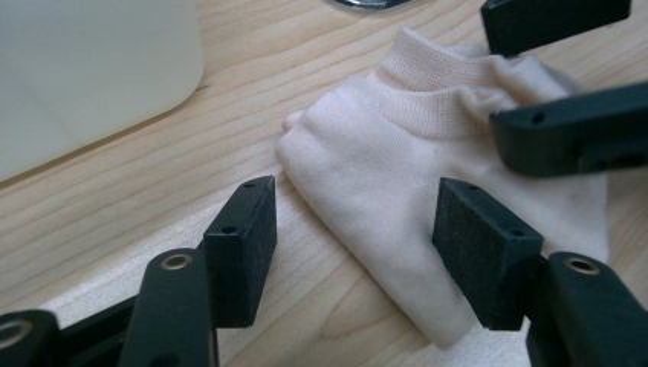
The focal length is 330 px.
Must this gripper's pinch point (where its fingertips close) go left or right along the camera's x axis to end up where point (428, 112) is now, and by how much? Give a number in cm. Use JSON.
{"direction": "right", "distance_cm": 2.4}

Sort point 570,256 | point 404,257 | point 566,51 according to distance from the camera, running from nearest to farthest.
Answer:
point 570,256 → point 404,257 → point 566,51

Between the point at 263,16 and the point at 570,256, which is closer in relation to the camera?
the point at 570,256

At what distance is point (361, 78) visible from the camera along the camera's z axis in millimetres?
113

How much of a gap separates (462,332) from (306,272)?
0.048m

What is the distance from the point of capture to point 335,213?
10.2 cm

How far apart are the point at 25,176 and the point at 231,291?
0.320ft

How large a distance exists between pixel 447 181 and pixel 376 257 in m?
0.032

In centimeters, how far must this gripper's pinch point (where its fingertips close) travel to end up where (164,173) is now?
6.8

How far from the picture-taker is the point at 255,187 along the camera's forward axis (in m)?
0.088

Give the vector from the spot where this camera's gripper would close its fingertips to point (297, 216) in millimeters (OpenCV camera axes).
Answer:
(-19, 4, 3)

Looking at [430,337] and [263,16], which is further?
[263,16]

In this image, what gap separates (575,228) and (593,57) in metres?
0.137

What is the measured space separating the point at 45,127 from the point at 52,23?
3.5 cm

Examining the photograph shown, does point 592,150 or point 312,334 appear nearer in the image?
point 592,150

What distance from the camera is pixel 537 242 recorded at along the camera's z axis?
2.48 inches

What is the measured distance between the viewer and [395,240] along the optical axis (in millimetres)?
92

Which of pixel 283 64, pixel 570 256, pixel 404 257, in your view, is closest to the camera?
pixel 570 256

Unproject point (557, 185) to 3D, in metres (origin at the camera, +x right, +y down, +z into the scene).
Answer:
(0.072, 0.001, 0.102)

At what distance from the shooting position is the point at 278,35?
0.161 meters

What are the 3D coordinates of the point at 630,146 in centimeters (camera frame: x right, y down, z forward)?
(6.9, -0.9, 7.4)

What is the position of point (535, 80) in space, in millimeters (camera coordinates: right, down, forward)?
(69, -34, 108)

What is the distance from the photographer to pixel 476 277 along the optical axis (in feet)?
0.242

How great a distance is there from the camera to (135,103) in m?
0.115

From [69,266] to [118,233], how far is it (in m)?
0.016

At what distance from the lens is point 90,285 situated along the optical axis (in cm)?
9.9

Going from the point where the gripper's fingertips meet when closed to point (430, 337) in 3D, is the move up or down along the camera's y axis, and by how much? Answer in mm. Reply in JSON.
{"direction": "down", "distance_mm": 38}
